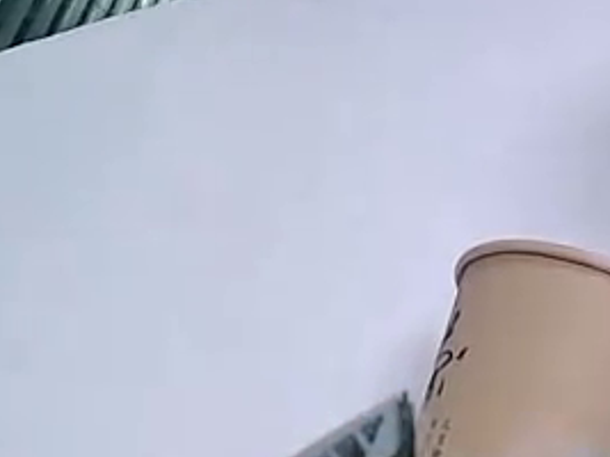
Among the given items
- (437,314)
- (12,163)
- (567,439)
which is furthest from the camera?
(12,163)

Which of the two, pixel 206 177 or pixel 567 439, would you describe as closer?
pixel 567 439

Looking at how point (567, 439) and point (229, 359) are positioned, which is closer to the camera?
point (567, 439)

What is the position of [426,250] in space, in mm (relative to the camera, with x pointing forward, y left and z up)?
(361, -42, -8)

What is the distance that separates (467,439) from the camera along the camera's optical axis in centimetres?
22.9

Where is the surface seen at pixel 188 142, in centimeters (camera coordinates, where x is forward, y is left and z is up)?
(47.3, 5.1, 3.8)

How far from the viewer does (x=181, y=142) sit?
0.47 metres

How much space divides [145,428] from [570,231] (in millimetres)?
159

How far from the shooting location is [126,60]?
544mm

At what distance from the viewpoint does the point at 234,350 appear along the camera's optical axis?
0.37m

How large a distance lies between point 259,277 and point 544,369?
18.0 cm

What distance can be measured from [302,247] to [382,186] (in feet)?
0.13

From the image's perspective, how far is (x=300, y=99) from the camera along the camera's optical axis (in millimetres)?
458

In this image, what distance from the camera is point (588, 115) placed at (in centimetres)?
36.9

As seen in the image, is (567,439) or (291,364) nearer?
(567,439)

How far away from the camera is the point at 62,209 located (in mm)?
480

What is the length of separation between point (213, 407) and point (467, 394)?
14.2cm

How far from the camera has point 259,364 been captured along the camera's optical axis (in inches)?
14.24

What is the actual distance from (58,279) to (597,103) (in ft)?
0.75

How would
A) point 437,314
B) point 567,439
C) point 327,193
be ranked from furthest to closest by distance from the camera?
point 327,193
point 437,314
point 567,439

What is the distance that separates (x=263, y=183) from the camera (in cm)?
42.8

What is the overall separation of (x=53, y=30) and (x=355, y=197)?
577 millimetres

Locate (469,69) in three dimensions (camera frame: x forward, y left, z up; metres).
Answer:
(0.419, -0.067, 0.065)
